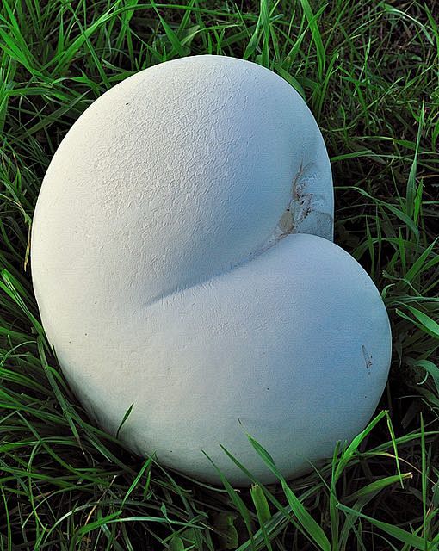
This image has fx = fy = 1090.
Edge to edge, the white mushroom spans 23 centimetres.
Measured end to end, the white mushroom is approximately 33 centimetres.
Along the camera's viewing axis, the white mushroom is 84 centimetres out.
